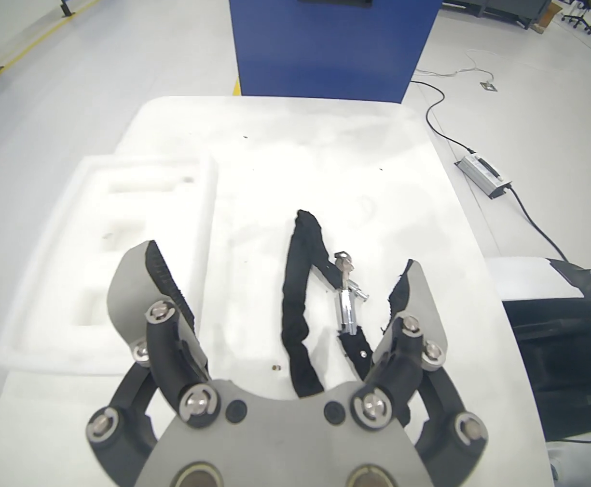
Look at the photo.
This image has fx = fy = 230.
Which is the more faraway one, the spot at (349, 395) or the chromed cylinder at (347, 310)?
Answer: I'd go with the chromed cylinder at (347, 310).
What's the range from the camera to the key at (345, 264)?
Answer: Somewhere near 28.9 cm.
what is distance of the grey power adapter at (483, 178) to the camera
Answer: It's 121.7 cm away.
